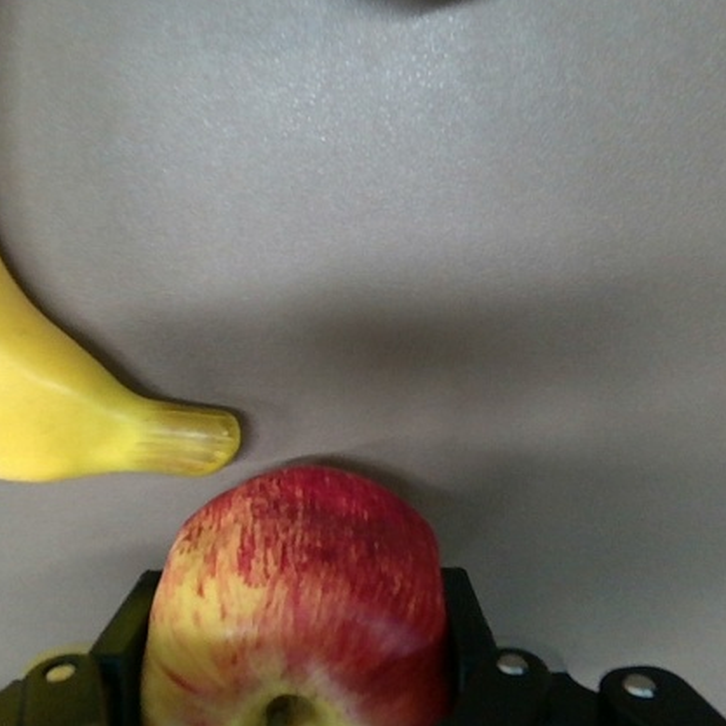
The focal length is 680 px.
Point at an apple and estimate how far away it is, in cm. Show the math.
Position in the image: (298, 618)
Edge pixels: (152, 611), (444, 611)
Apparent size = 444 − 152 = 292 px
Actual size ≈ 5.8 cm
Depth = focal length × actual size ÷ apparent size = 680 × 5.8 ÷ 292 = 13.5 cm
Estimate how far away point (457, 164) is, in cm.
15.9
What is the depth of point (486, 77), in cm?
15.4
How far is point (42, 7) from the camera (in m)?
0.157
